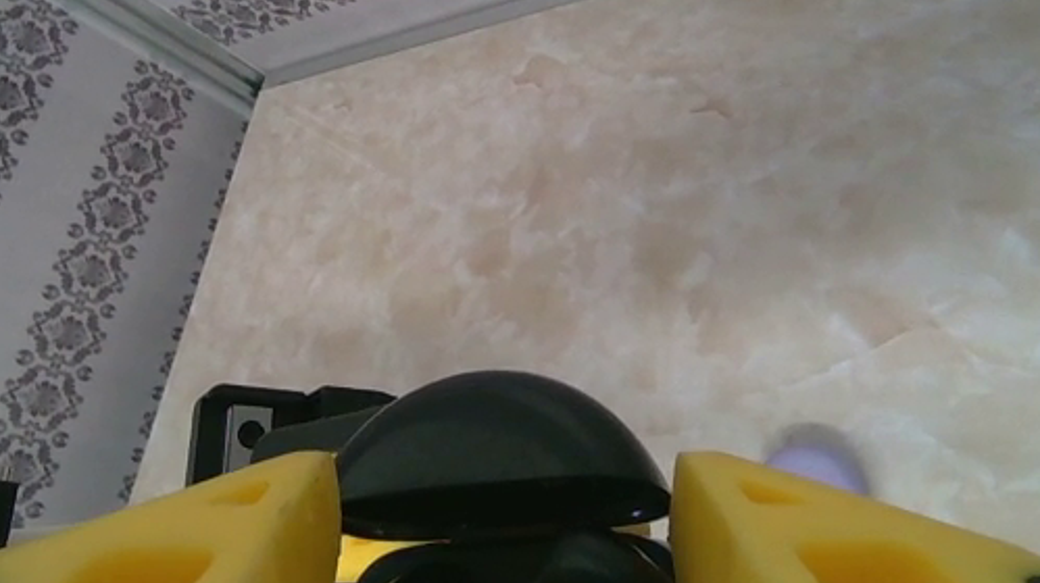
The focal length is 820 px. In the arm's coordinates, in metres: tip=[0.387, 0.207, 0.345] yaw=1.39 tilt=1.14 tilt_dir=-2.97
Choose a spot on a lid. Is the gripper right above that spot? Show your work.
Lid: pixel (488, 452)
Spot straight below the gripper: (506, 491)
Error right in the image ≈ -0.001 m
Error up in the image ≈ 0.004 m
Image right, in the arm's axes = (cos(yaw), sin(yaw)) = (cos(1.39), sin(1.39)) = (0.180, 0.984)
Image up, in the arm's axes = (-sin(yaw), cos(yaw)) = (-0.984, 0.180)
Move = error right * image right + error up * image up = -0.001 * (0.180, 0.984) + 0.004 * (-0.984, 0.180) = (-0.004, 0.000) m
New position = tip + move = (0.387, 0.207) + (-0.004, 0.000) = (0.383, 0.207) m
Length of the move = sqrt((-0.004)^2 + 0.000^2) = 0.004 m
Lined up (within 0.02 m)? 0.004 < 0.02, so yes
